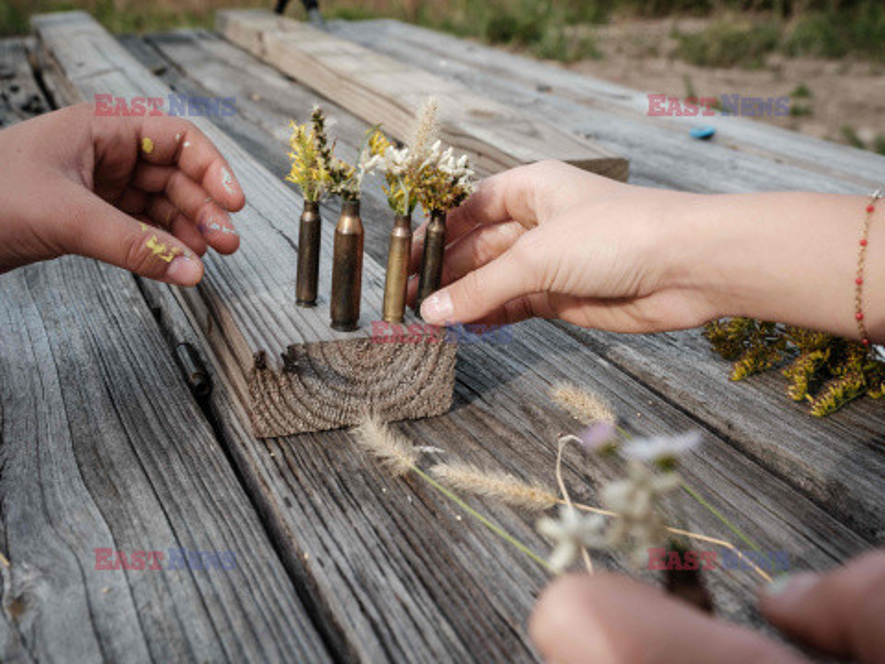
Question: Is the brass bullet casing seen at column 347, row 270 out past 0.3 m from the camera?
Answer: yep

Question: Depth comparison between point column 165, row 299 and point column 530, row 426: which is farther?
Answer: point column 165, row 299

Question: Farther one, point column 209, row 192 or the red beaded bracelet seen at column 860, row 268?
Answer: point column 209, row 192

